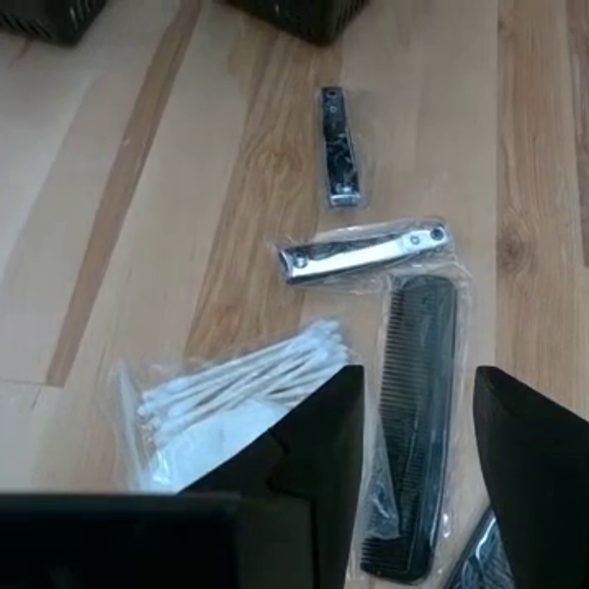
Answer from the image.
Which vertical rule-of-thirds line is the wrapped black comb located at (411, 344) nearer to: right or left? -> Right.
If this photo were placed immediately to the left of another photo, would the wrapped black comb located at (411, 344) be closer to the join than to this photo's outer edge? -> Yes.
